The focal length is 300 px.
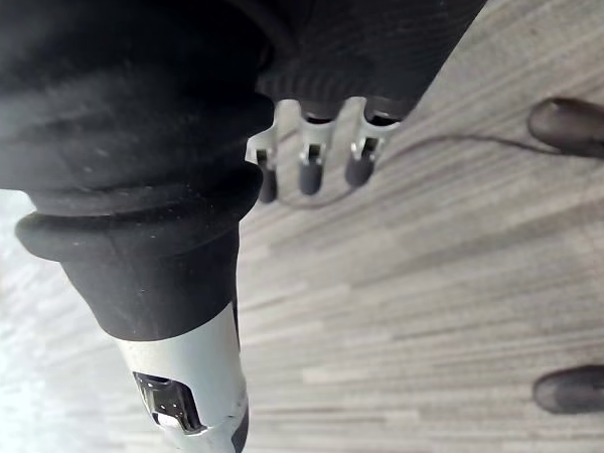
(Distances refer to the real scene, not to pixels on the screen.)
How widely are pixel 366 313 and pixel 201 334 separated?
58.5 cm

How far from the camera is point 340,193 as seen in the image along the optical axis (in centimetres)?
63.0

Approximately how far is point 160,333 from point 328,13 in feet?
0.26

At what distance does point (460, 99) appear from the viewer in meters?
0.53

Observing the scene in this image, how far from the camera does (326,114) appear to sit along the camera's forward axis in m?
0.11

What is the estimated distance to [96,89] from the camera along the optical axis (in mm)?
46

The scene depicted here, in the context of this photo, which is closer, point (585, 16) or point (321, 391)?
point (585, 16)

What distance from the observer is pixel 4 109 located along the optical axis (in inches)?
1.79

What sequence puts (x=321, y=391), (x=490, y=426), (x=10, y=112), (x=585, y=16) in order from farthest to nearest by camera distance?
(x=321, y=391)
(x=490, y=426)
(x=585, y=16)
(x=10, y=112)

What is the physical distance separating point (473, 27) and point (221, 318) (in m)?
0.63

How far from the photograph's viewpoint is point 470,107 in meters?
0.52

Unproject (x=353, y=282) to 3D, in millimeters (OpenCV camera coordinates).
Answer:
(105, 115, 626)

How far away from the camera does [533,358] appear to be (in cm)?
49.5

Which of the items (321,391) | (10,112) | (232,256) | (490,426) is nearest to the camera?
(10,112)

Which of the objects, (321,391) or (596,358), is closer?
(596,358)

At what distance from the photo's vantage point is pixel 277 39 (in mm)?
62

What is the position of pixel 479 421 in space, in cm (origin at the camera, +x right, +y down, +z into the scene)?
(30.8, 33.8, 53.0)

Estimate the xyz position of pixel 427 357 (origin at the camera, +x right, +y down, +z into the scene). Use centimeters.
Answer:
(23.1, 24.3, 56.7)

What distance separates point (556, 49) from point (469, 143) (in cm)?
16.8

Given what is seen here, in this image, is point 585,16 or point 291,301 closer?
point 585,16

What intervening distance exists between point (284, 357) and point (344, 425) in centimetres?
18.8

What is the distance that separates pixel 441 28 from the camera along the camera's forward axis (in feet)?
0.27

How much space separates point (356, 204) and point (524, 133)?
0.29 metres
